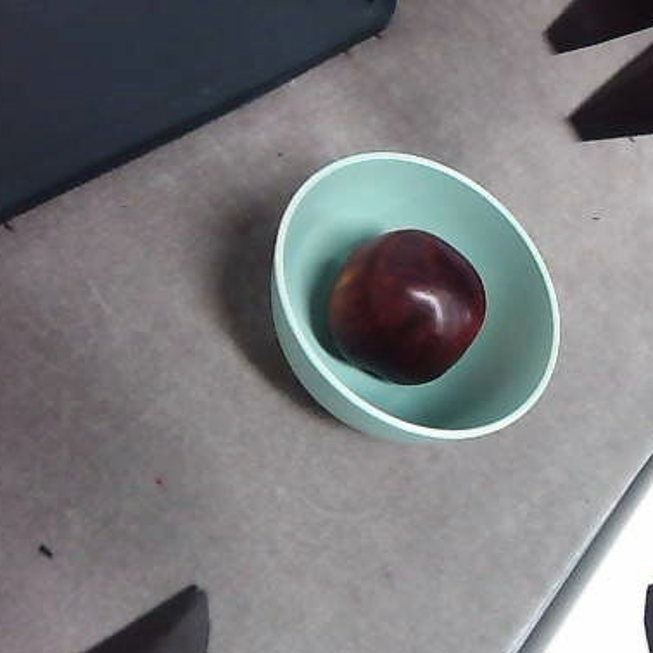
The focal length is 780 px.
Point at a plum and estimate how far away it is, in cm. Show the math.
Position in the image: (408, 306)
Edge pixels: (358, 366), (453, 248)
Size in the image = √((453 − 358)² + (366 − 248)²) = 151 px
Real size ≈ 6.0 cm
Distance = focal length × real size / size in the image = 780 × 6.0 / 151 = 31.0 cm
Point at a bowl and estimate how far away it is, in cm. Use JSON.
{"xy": [519, 285], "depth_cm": 33.8}
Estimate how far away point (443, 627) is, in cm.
31.8
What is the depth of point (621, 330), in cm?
41.9
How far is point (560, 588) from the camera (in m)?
0.355
